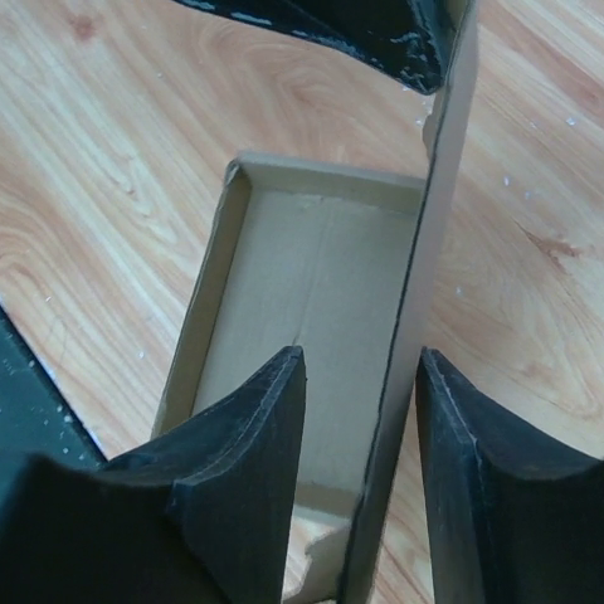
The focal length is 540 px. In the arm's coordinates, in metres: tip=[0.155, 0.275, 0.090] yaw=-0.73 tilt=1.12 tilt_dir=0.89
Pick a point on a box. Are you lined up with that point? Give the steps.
Box: pixel (326, 238)
Spot straight below the gripper: (367, 387)
Gap right in the image ≈ -0.018 m
Gap up in the image ≈ 0.066 m
Image right, in the arm's axes = (cos(yaw), sin(yaw)) = (cos(-0.73), sin(-0.73)) = (0.745, -0.667)
Image up, in the arm's axes = (-sin(yaw), cos(yaw)) = (0.667, 0.745)
Move = gap right × image right + gap up × image up = -0.018 × (0.745, -0.667) + 0.066 × (0.667, 0.745) = (0.031, 0.061) m
New position = tip + move = (0.155, 0.275) + (0.031, 0.061) = (0.186, 0.336) m
Length of the move = √(0.031² + 0.061²) = 0.068 m
Lined up (within 0.02 m)? 0.068 ≥ 0.02, so no
